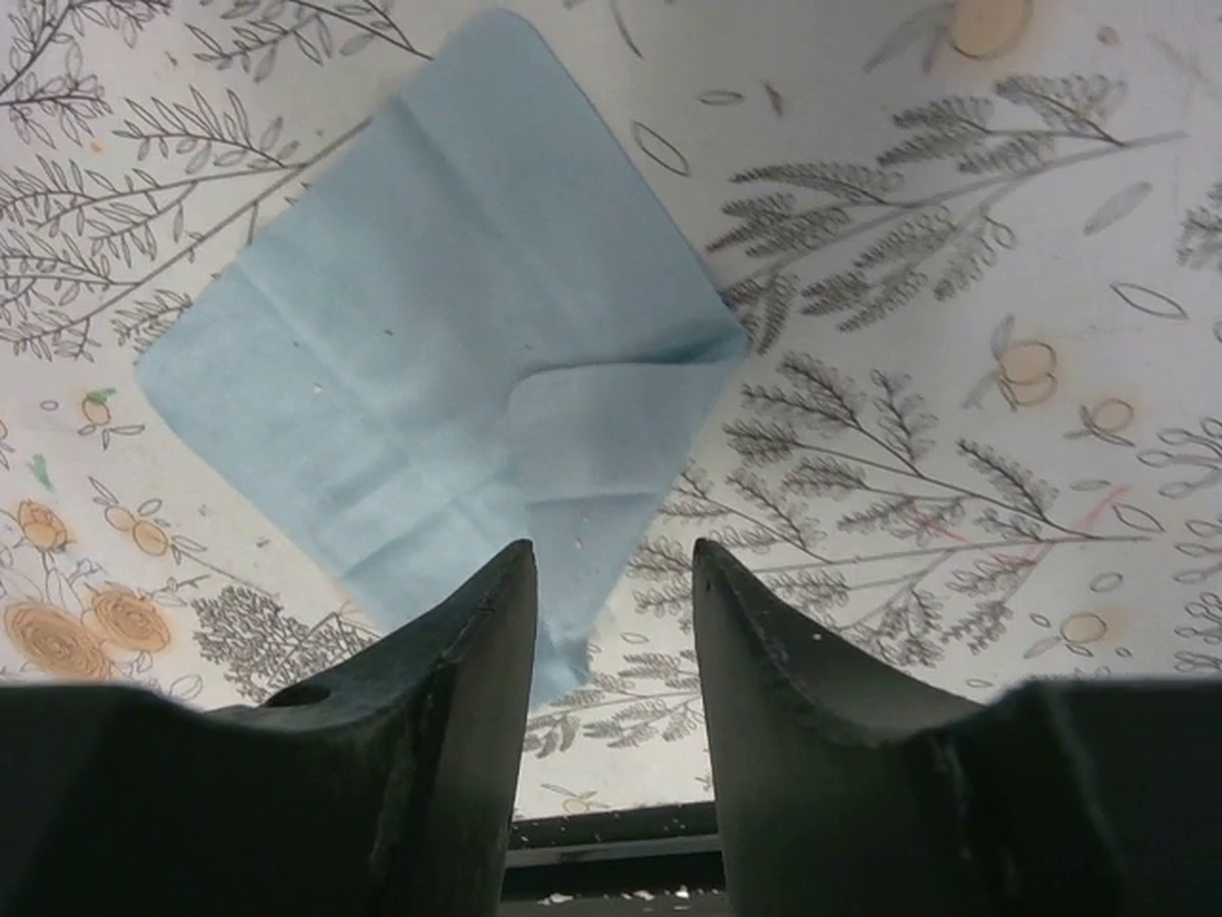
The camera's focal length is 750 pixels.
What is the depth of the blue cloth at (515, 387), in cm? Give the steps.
True size ≈ 10.4 cm
Opposite edges: (311, 188), (651, 521)
Apparent size = √((651 - 311)² + (521 - 188)²) = 476 px
Depth = focal length · true size / apparent size = 750 · 10.4 / 476 = 16.4 cm
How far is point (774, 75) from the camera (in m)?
0.127
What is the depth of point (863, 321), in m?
0.145
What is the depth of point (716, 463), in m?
0.168
